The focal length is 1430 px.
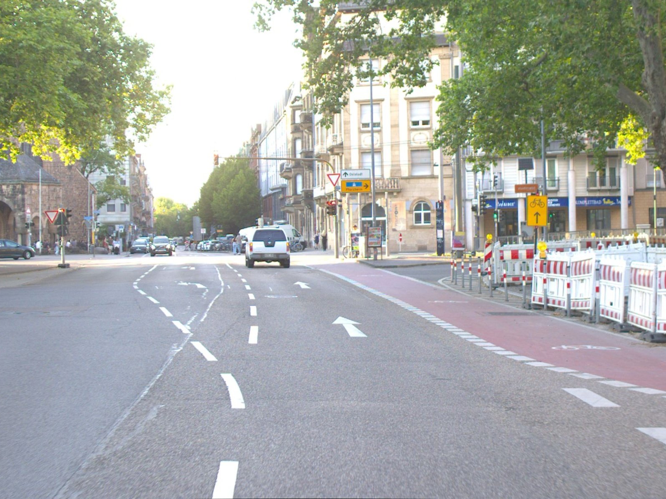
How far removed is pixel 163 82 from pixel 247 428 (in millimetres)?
64722

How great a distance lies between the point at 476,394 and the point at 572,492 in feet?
17.9

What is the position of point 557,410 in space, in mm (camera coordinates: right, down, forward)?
(2043, 1453, 13017)

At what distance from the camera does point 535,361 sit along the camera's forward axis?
17.5 m

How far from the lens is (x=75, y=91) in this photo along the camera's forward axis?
2154 inches

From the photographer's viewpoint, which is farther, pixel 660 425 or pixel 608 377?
pixel 608 377

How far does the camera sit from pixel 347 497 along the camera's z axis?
840cm

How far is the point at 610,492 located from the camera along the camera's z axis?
874cm

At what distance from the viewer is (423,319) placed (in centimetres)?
2589

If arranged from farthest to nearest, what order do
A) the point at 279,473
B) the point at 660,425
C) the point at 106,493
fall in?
the point at 660,425, the point at 279,473, the point at 106,493

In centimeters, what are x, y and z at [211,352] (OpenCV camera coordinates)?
(-156, 131, 1824)

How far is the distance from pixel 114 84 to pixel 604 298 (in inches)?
1660

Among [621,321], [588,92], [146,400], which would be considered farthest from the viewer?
[588,92]

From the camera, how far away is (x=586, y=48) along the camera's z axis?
84.3ft

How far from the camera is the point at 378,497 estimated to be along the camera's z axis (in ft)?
27.7

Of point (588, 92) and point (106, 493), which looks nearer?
point (106, 493)

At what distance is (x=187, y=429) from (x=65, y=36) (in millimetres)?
42191

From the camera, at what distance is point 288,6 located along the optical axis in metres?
37.7

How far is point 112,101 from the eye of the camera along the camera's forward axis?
66.6 metres

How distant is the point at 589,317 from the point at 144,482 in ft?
60.8

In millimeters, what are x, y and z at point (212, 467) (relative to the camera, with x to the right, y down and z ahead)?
(-799, 1435, 9445)

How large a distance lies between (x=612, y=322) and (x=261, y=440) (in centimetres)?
1472

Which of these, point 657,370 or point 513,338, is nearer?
point 657,370
